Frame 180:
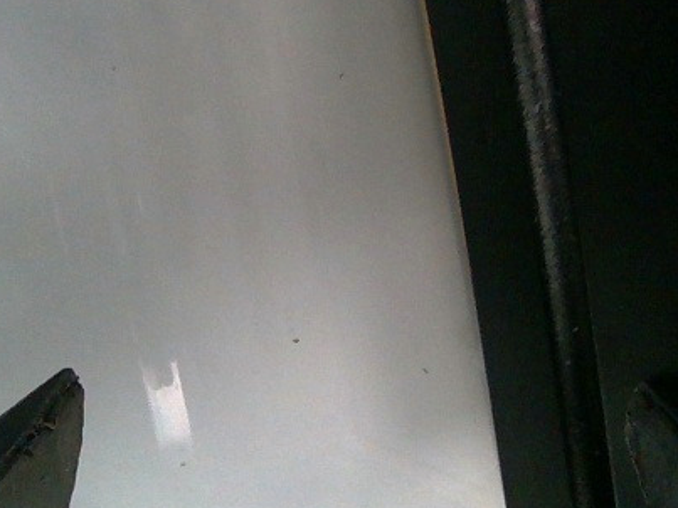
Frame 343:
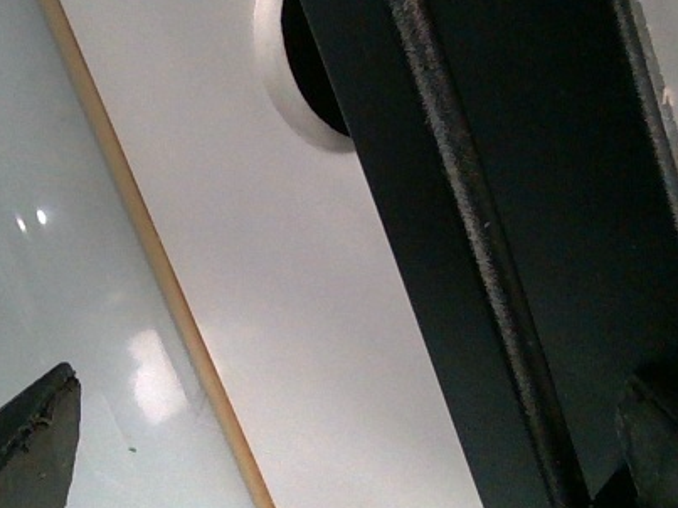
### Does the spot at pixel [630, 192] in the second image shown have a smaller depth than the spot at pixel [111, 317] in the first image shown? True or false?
true

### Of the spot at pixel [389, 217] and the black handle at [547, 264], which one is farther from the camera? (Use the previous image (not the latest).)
the spot at pixel [389, 217]

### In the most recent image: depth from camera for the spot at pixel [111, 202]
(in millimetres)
approximately 211 millimetres

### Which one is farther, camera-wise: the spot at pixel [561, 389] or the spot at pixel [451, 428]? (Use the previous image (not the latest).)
the spot at pixel [451, 428]

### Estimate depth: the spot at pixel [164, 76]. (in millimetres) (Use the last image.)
approximately 161 millimetres

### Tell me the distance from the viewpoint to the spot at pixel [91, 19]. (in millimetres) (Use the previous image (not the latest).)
approximately 207 millimetres

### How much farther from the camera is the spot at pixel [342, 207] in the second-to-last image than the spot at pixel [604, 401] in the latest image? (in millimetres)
163 millimetres

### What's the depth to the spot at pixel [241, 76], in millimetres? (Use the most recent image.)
approximately 138 millimetres

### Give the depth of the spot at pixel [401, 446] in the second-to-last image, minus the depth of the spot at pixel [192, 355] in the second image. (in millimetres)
54 millimetres

